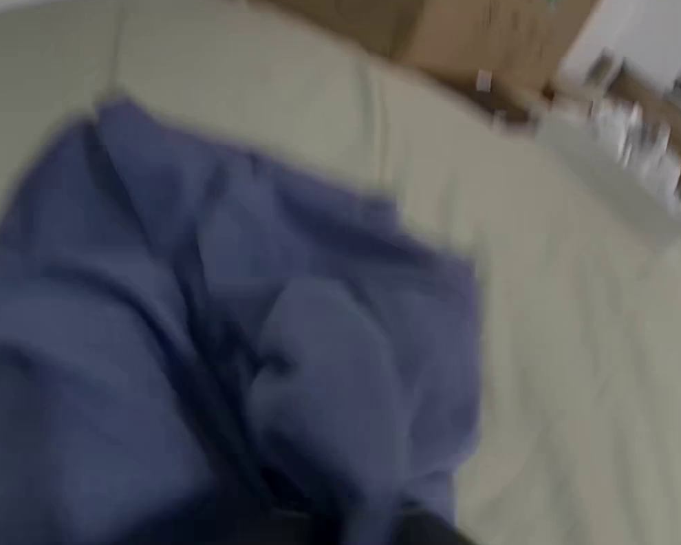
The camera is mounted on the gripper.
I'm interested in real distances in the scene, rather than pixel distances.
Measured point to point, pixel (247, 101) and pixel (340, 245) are 198 mm apart.
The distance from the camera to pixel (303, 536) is 72 mm.
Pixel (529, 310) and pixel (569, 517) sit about 130 mm from each other.
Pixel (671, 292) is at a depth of 352 mm.
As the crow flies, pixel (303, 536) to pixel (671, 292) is 487 mm.
